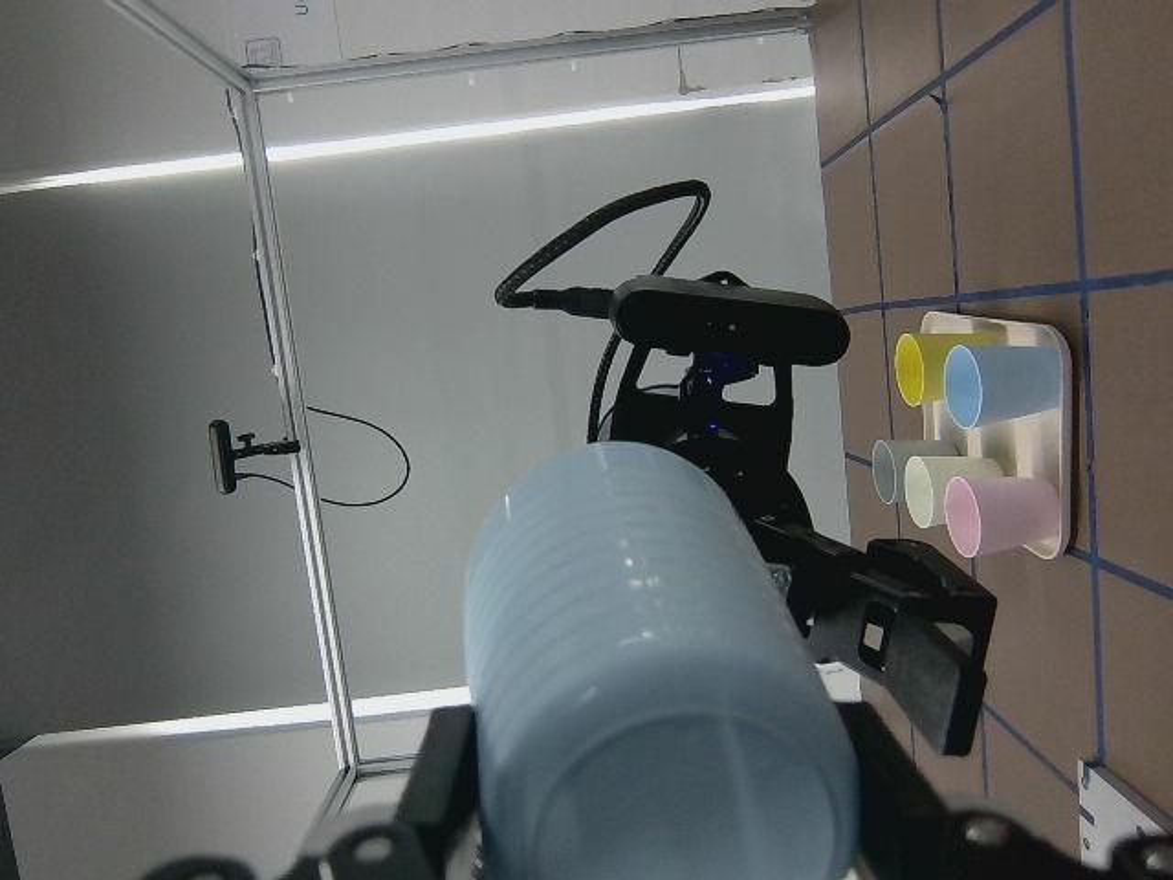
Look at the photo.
Operator: Check whether the pale blue cup at (996, 384) measures more than 4.2 inches from side to side. Answer yes or no.
Robot: no
Operator: I want to know how far the pale blue cup at (996, 384) is from the camera. No need to be exact. Spell it out.
Robot: twenty-nine inches
